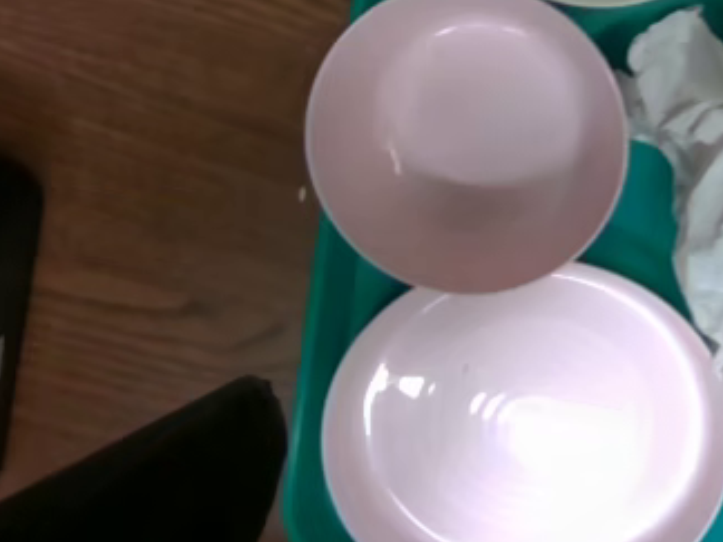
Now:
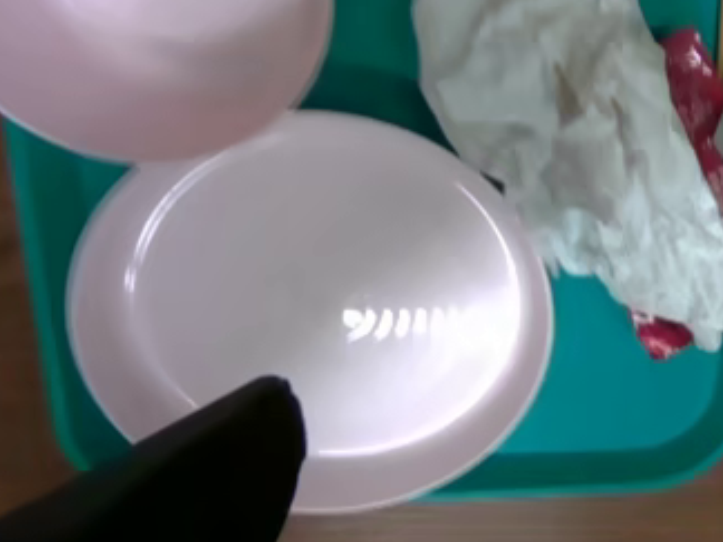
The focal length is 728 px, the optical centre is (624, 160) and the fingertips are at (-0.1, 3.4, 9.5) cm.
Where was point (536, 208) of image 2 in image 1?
out of view
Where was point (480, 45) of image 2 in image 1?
out of view
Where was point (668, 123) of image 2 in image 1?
out of view
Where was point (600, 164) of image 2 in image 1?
out of view
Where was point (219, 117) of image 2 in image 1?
[496, 256]
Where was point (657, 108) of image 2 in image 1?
out of view
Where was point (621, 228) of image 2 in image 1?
out of view
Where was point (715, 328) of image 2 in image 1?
out of view
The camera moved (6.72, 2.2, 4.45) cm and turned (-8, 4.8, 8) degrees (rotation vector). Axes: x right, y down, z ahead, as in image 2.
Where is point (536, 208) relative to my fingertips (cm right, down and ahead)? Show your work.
In image 1: out of view, so can't triangulate
Estimated depth ≈ 28.6 cm
Right of the camera = (x − centre x) × depth ÷ focal length = (536 − 624) × 28.6 ÷ 728 = -3.5 cm
Down from the camera = (y − centre y) × depth ÷ focal length = (208 − 160) × 28.6 ÷ 728 = 1.9 cm
Offset = (right, down, depth) − fingertips = (-3.5, 1.9, 28.6) − (-0.1, 3.4, 9.5) = (-3.4, -1.5, 19.1) cm
Between the fingers? no
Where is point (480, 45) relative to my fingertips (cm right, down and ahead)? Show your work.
In image 1: out of view, so can't triangulate
Estimated depth ≈ 24.2 cm
Right of the camera = (x − centre x) × depth ÷ focal length = (480 − 624) × 24.2 ÷ 728 = -4.8 cm
Down from the camera = (y − centre y) × depth ÷ focal length = (45 − 160) × 24.2 ÷ 728 = -3.8 cm
Offset = (right, down, depth) − fingertips = (-4.8, -3.8, 24.2) − (-0.1, 3.4, 9.5) = (-4.7, -7.2, 14.7) cm
Between the fingers? no
